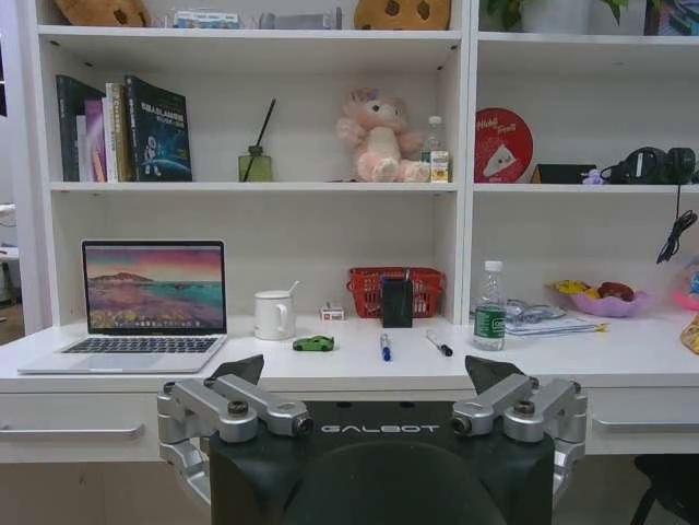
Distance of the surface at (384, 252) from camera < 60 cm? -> no
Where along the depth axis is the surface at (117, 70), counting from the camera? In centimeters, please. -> The surface at (117, 70) sits about 116.3 cm away.
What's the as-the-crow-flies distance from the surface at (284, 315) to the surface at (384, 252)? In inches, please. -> About 18.2 in apart.
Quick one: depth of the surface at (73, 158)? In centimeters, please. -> Around 104.3 cm.
